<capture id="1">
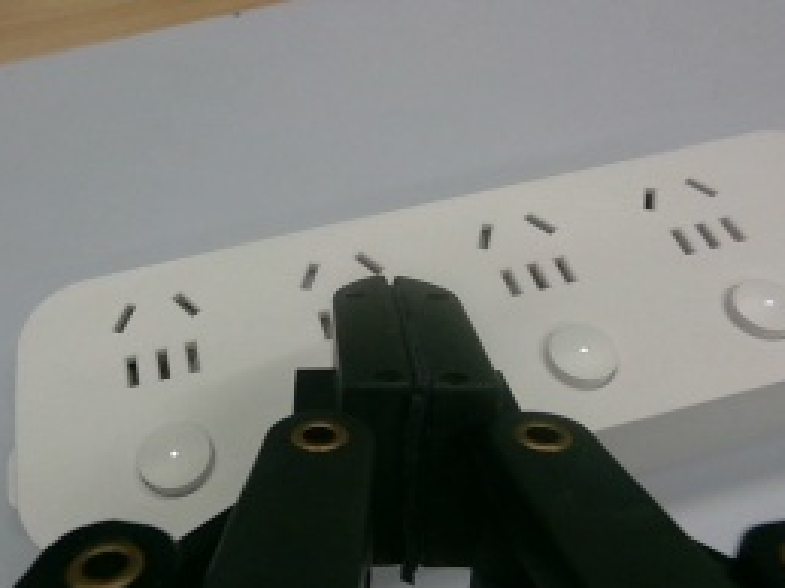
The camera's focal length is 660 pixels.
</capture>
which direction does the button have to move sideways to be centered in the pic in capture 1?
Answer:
Right
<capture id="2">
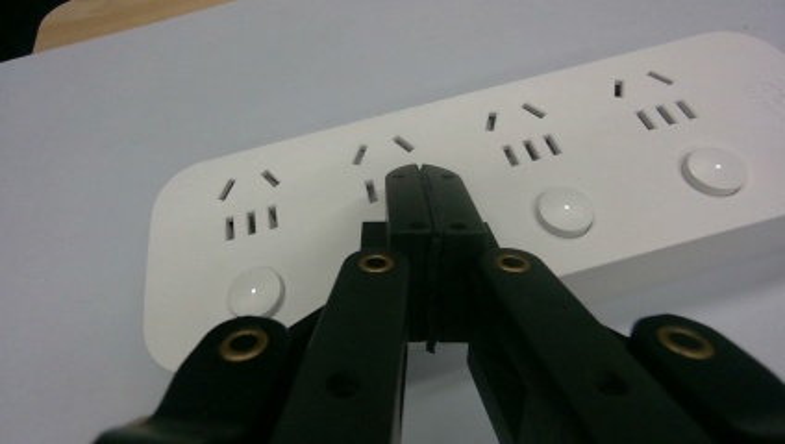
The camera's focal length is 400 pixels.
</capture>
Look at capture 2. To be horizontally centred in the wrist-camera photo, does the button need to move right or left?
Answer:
Left
